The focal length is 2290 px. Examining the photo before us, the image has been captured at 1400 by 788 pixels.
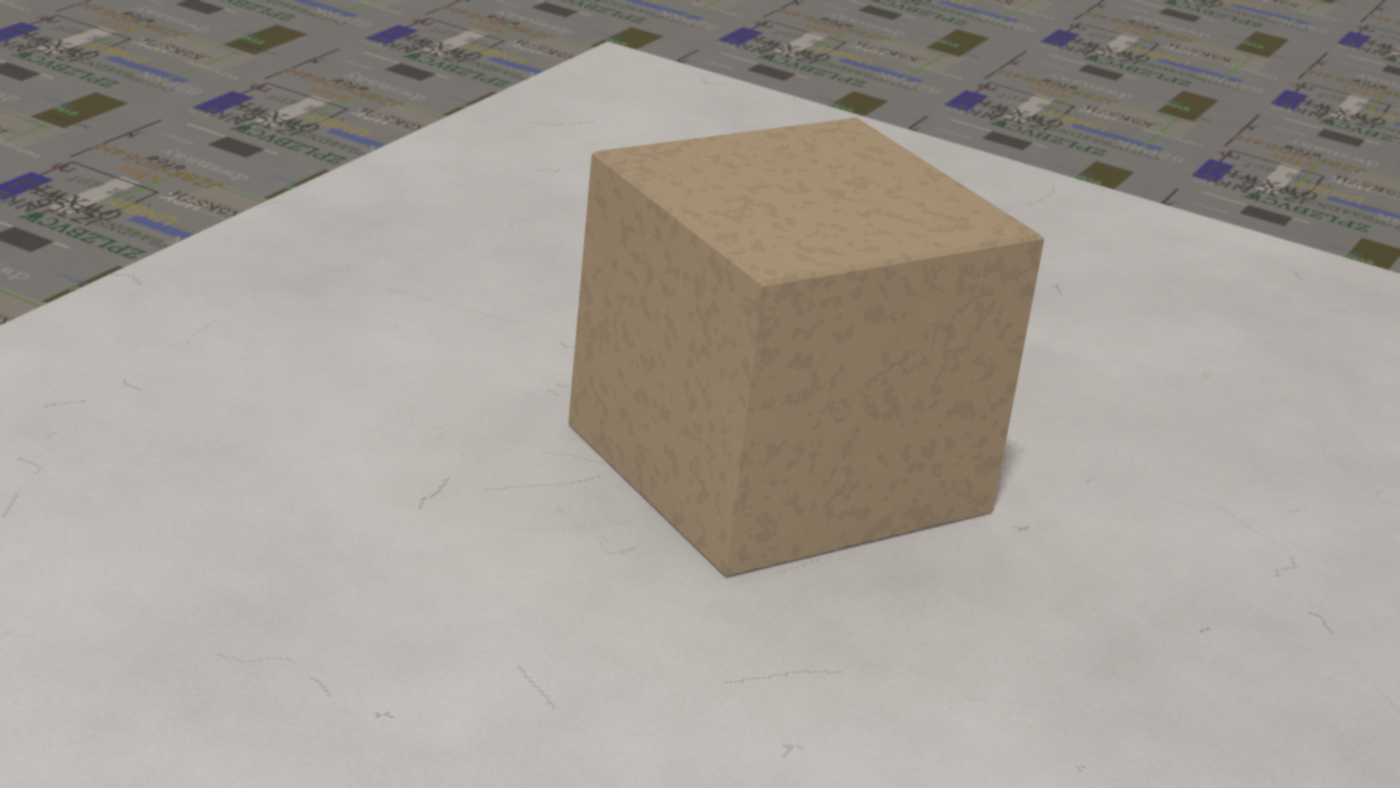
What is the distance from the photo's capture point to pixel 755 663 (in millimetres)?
414

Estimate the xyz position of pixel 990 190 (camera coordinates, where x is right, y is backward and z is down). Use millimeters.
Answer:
(79, -625, -55)

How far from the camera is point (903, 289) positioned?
42.7 centimetres

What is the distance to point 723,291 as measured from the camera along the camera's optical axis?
16.57 inches

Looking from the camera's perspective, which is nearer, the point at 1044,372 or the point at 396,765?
the point at 396,765

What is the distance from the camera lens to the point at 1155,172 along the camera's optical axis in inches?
110.57

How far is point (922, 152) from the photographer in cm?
64.5

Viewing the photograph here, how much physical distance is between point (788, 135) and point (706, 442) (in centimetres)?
7.5

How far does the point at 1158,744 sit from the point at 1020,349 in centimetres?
8.7

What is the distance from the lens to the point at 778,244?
424 mm

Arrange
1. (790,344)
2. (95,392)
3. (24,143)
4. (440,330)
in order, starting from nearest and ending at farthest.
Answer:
(790,344)
(95,392)
(440,330)
(24,143)

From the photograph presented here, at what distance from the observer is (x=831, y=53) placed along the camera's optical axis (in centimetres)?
307.2

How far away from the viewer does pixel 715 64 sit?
9.799 ft

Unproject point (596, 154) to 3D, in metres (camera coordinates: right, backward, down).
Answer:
(-0.021, -0.454, -0.047)

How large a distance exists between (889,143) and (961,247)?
5.1 cm

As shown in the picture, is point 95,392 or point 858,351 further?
point 95,392

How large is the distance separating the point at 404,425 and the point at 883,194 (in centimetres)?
11.1
